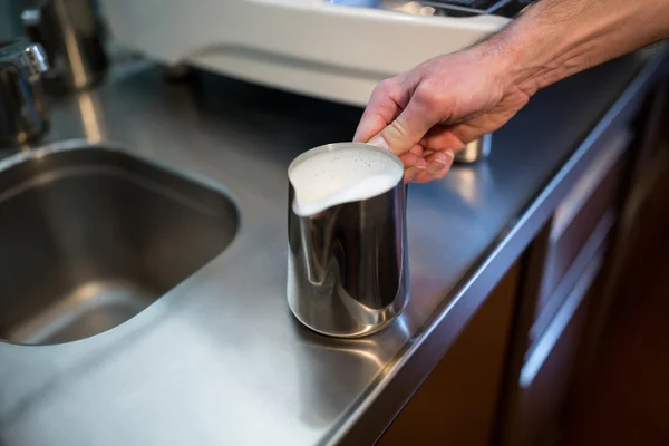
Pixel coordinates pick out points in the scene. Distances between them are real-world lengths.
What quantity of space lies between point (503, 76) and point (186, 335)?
38cm

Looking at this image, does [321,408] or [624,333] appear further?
[624,333]

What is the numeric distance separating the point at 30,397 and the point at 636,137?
0.94 meters

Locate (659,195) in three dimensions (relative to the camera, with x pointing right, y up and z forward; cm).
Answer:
(90, 8, 165)

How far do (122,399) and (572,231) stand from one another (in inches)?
22.9

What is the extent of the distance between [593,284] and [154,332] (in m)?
0.84

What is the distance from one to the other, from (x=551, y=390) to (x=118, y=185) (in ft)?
2.50

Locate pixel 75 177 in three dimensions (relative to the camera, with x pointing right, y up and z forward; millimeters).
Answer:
(-332, 58, 759)

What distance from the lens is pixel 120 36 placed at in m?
0.83

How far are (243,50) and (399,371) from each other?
458 millimetres

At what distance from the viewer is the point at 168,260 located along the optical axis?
2.46 ft

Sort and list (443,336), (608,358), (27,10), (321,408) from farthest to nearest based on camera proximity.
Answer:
(608,358) → (27,10) → (443,336) → (321,408)

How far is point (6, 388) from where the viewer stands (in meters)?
0.43

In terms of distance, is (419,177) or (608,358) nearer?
(419,177)

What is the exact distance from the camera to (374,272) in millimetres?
413

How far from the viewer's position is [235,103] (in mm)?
829

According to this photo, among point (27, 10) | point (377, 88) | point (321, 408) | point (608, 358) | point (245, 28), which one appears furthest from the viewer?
point (608, 358)

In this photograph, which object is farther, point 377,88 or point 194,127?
point 194,127

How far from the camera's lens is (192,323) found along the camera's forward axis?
18.8 inches

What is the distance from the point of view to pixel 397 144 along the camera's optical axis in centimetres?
52

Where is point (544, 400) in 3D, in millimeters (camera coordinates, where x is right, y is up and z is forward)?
(349, -295, 984)

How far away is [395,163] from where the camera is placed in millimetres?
427

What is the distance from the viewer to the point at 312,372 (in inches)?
16.9
